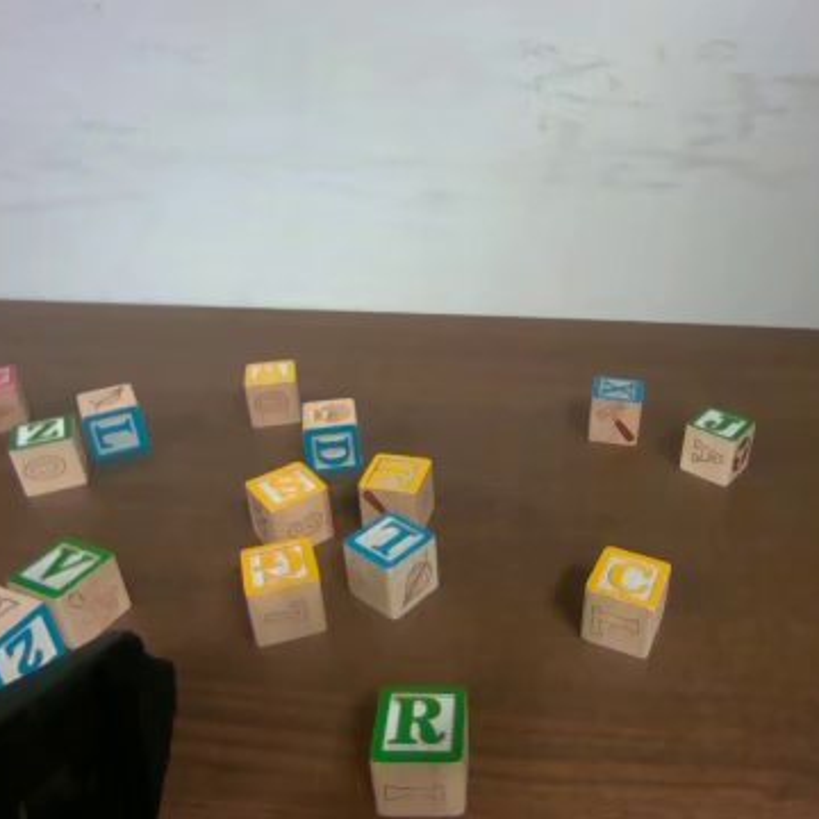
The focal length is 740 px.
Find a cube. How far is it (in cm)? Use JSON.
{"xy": [626, 588], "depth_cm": 30.5}
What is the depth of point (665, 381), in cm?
53.3
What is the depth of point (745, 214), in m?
0.578
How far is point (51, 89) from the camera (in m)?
0.554
